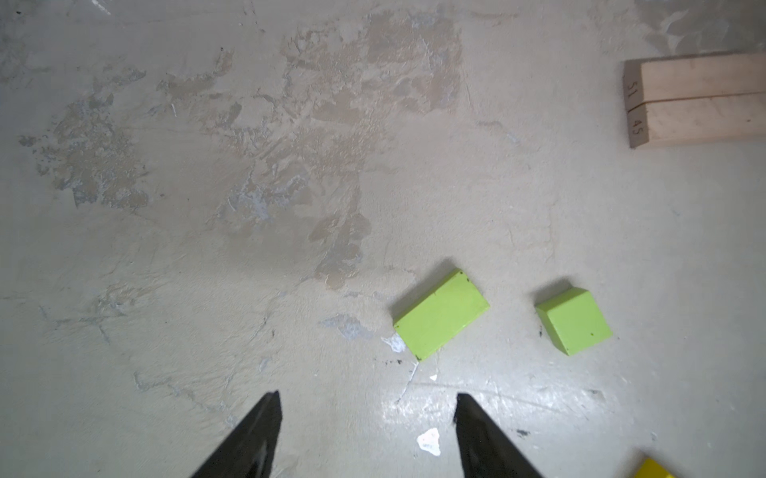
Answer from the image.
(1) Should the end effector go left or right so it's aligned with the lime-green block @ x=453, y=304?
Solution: Right
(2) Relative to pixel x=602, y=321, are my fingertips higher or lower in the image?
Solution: Lower
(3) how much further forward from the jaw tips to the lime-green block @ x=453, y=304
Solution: 0.080 m
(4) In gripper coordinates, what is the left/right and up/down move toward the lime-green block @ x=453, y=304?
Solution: Right 0.060 m, down 0.035 m
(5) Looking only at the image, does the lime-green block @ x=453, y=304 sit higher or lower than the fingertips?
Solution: Higher
